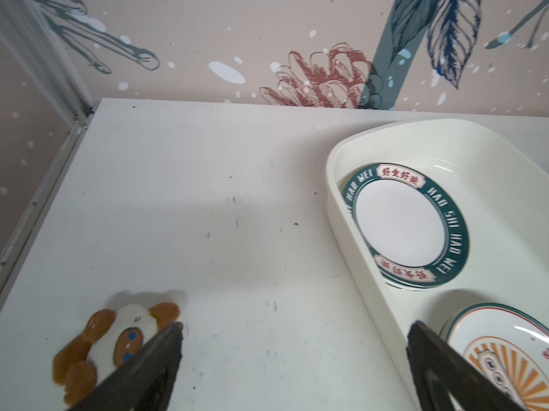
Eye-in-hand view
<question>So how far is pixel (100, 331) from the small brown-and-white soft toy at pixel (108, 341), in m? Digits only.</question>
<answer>0.013</answer>
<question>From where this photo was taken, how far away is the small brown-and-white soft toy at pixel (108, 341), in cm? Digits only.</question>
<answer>22.5</answer>
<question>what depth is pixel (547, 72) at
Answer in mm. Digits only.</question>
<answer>463</answer>
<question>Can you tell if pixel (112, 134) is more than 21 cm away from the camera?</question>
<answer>yep</answer>
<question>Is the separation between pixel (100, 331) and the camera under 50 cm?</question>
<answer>yep</answer>
